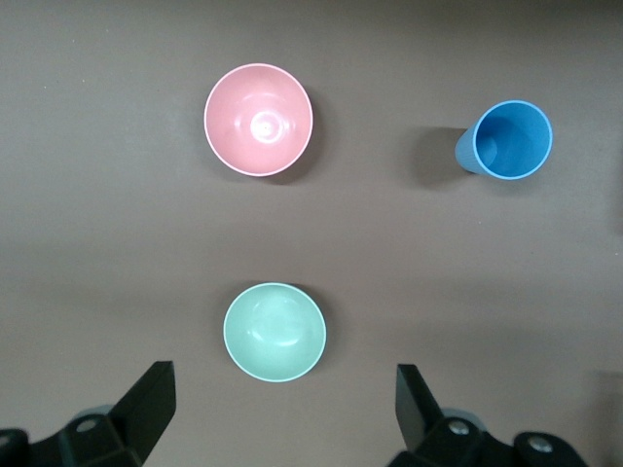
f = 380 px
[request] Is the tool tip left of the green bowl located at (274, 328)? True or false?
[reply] False
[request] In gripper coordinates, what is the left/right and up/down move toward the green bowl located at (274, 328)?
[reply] 4.3 cm to the left; 11.7 cm down.
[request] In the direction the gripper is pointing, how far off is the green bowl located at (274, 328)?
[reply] Approximately 36.7 cm.
